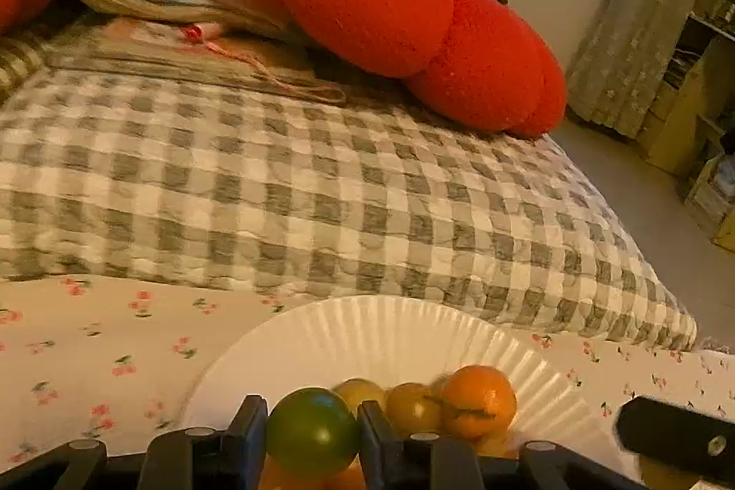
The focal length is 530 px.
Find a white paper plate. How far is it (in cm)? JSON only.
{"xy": [383, 340], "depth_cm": 26.9}
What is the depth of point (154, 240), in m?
0.293
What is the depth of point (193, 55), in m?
0.395
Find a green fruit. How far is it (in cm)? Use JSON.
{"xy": [312, 429], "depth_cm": 14.2}
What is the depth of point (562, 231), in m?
0.352
